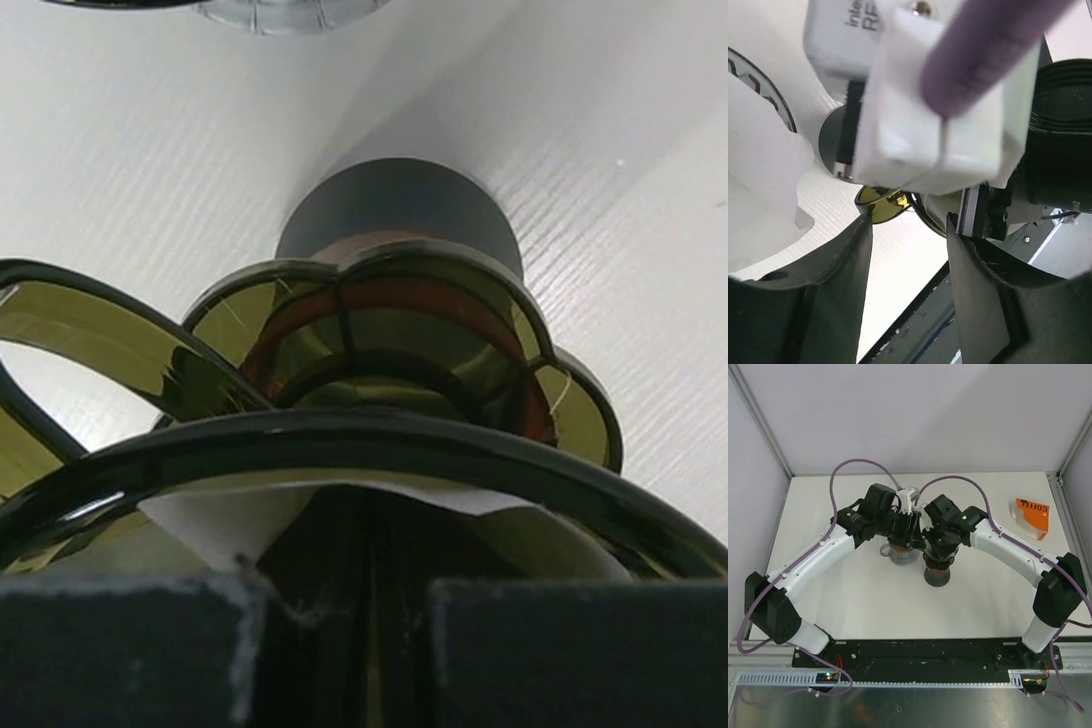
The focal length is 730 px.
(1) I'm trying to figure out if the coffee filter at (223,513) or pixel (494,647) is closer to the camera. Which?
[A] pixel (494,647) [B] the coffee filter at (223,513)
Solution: [A] pixel (494,647)
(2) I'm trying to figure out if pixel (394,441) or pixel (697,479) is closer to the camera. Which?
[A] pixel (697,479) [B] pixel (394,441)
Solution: [B] pixel (394,441)
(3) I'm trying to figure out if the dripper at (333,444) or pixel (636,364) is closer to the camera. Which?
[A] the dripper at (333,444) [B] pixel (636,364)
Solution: [A] the dripper at (333,444)
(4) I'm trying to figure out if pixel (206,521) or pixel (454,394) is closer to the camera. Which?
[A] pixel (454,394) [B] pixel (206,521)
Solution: [B] pixel (206,521)
